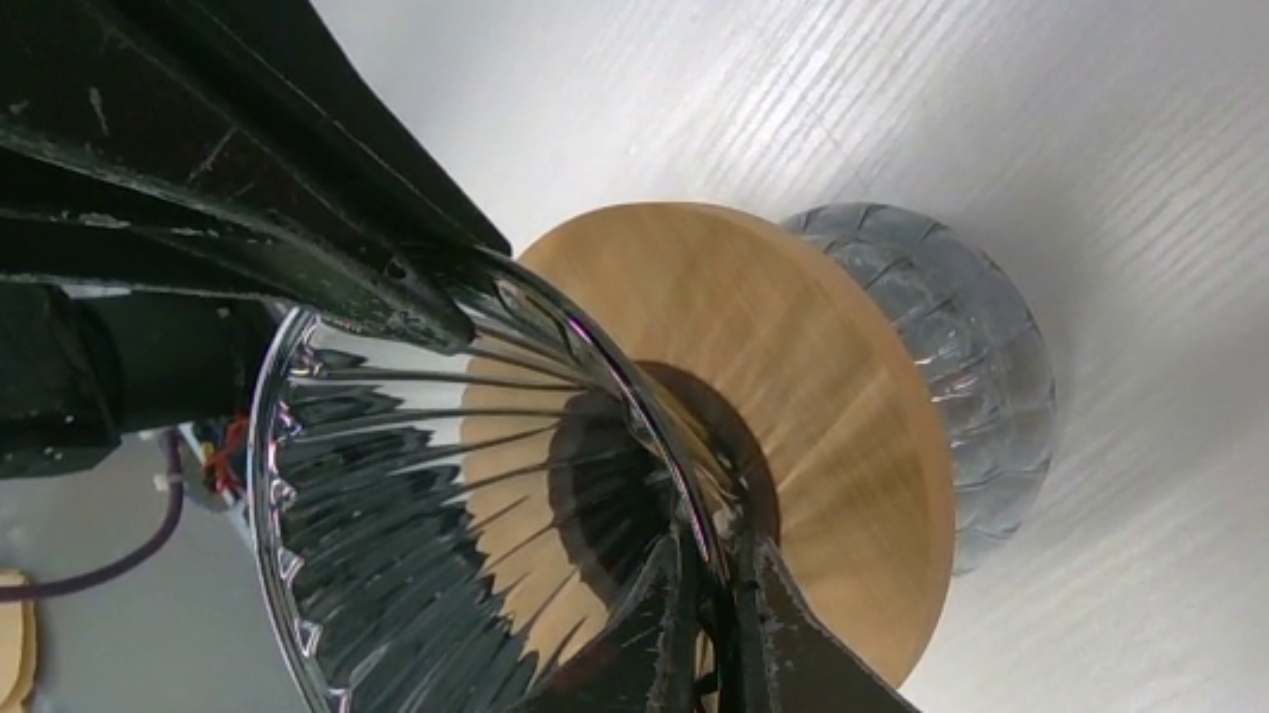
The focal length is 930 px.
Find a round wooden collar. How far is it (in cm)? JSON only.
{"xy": [716, 298], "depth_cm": 17.3}
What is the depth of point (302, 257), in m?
0.126
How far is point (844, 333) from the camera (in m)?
0.162
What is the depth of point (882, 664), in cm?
17.0
